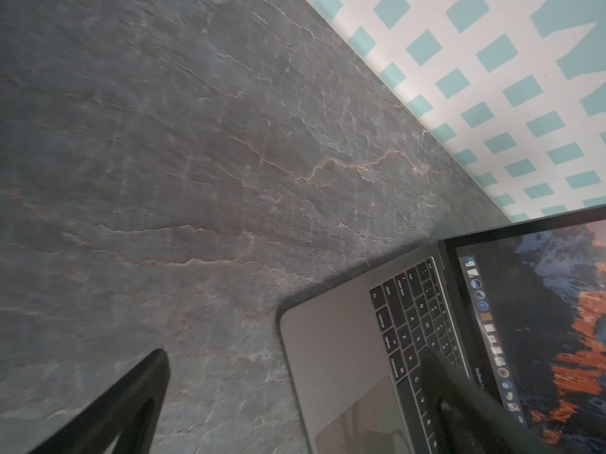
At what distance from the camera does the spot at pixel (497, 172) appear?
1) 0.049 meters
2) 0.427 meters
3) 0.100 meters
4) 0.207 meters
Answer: 2) 0.427 meters
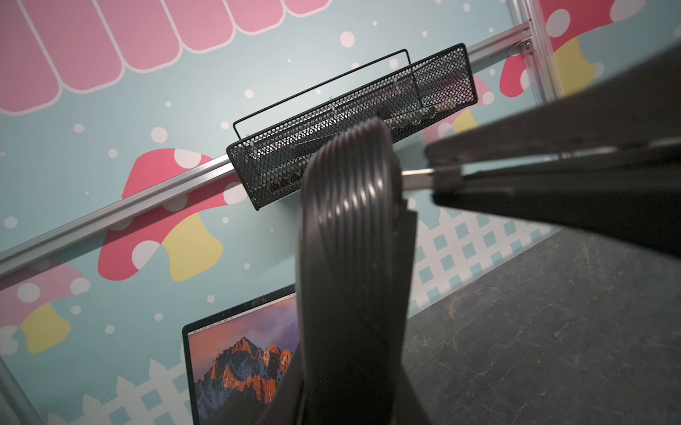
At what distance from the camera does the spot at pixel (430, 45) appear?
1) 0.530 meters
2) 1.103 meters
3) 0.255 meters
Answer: 1) 0.530 meters
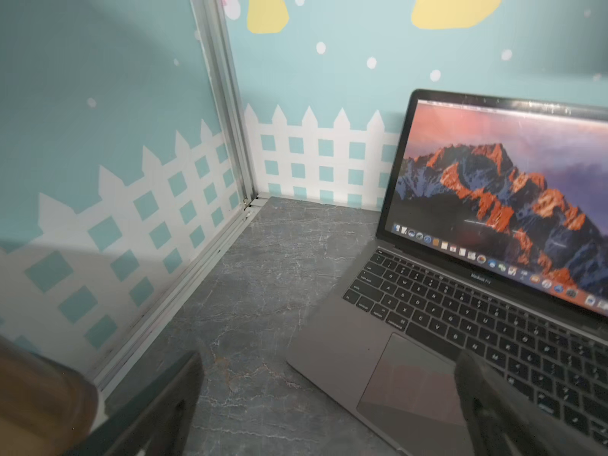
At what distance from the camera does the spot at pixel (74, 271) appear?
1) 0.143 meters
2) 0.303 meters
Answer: 2) 0.303 meters
